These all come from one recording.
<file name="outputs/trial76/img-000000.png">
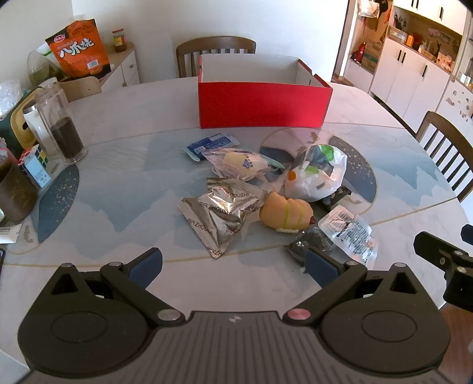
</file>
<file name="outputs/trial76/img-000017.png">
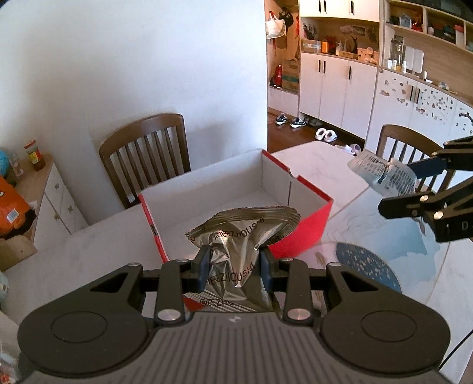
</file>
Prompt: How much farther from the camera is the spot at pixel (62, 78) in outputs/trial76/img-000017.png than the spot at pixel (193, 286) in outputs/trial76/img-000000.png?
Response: 38.8 centimetres.

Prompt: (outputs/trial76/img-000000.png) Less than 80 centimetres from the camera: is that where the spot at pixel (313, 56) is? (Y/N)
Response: N.

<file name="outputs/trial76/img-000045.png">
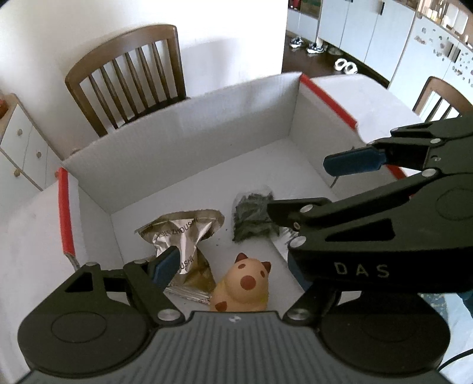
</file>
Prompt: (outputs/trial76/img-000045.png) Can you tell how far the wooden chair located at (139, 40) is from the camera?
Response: 60.6 centimetres.

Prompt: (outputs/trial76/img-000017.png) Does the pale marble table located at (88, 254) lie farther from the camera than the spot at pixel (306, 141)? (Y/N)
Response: N.

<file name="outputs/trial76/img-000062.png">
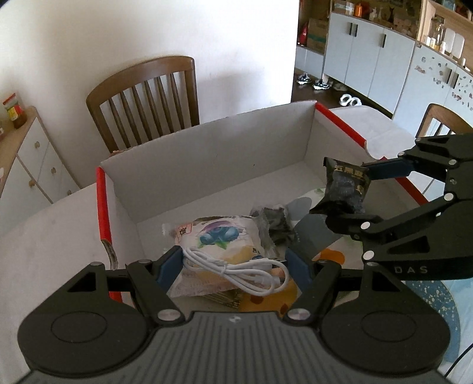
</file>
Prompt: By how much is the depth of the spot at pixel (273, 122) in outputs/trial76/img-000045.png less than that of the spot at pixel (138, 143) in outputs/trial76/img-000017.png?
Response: 73.3 centimetres.

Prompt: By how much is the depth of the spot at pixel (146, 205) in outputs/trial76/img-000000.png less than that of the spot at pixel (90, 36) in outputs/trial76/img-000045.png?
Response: 18.7 centimetres.

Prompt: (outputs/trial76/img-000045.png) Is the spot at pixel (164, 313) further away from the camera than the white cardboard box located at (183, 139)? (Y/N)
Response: N.

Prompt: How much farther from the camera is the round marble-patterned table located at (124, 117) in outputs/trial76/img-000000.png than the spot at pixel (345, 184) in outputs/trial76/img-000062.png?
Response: 31.8 centimetres.

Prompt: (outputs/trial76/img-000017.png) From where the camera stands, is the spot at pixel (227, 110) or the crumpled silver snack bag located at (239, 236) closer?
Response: The crumpled silver snack bag located at (239, 236).

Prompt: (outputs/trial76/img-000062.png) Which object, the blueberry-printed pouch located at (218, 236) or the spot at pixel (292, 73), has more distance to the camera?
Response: The spot at pixel (292, 73).

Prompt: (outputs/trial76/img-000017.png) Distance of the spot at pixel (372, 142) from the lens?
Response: 193.8 centimetres.

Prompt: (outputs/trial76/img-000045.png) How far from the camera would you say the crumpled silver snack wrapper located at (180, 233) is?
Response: 20.1 centimetres.

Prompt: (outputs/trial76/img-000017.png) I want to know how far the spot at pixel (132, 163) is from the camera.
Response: 99.7 centimetres.

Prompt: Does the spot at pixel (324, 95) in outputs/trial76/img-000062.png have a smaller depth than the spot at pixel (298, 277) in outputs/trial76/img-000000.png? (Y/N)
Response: N.

